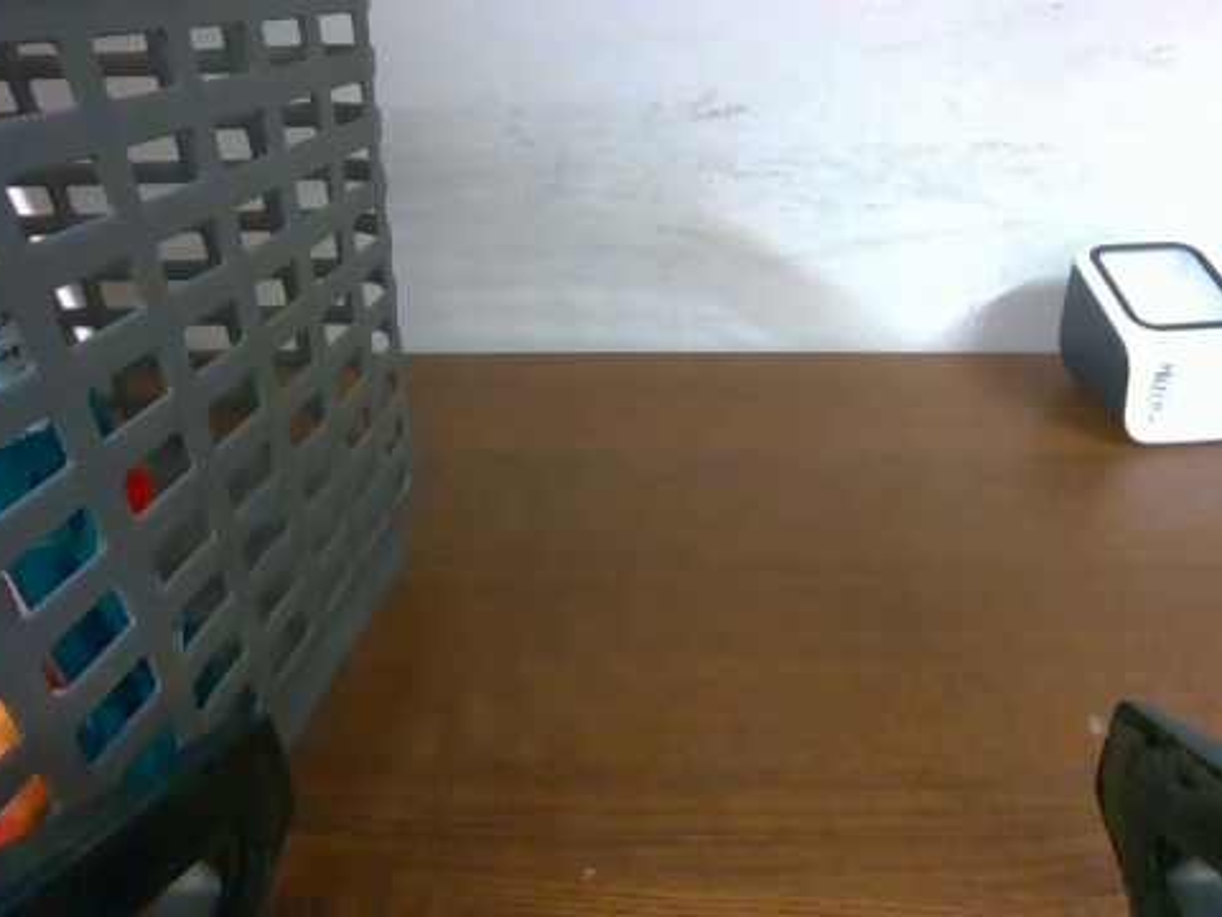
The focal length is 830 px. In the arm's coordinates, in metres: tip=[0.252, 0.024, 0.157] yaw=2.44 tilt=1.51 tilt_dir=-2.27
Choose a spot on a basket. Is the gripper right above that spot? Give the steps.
Basket: at (179, 215)
Spot straight below the gripper: below the picture
Gap right in the picture ≈ -0.122 m
Gap up in the picture ≈ 0.129 m
Picture right, in the arm's axes = (cos(yaw), sin(yaw)) = (cos(2.44), sin(2.44)) = (-0.764, 0.645)
Picture up, in the arm's axes = (-sin(yaw), cos(yaw)) = (-0.645, -0.764)
Move = gap right × picture right + gap up × picture up = -0.122 × (-0.764, 0.645) + 0.129 × (-0.645, -0.764) = (0.010, -0.177) m
Target = tip + move = (0.252, 0.024) + (0.010, -0.177) = (0.262, -0.153) m
Length of the move = √(0.010² + (-0.177)²) = 0.177 m
Lined up (within 0.02 m)? 0.177 ≥ 0.02, so no
